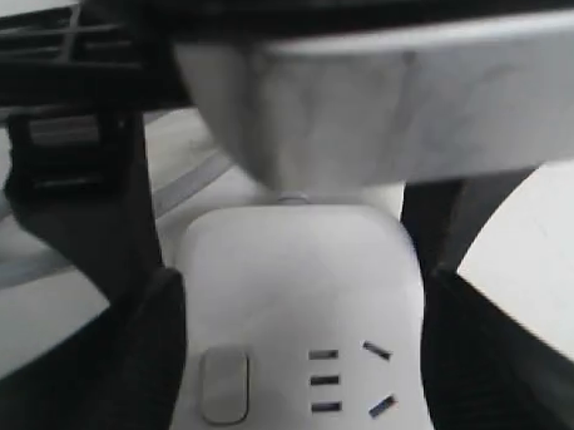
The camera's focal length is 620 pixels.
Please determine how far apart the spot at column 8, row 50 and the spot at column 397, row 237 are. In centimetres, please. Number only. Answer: 11.5
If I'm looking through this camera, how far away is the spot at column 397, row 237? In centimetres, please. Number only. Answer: 18.3
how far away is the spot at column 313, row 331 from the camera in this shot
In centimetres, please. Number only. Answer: 17.0
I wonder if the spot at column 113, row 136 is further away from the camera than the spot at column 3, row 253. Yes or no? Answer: no
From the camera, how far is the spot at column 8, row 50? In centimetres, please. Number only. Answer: 11.5
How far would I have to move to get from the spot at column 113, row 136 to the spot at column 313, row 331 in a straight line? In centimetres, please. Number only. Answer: 8.0
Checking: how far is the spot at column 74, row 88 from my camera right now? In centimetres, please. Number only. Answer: 11.1
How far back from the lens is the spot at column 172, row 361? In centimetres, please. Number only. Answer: 11.2
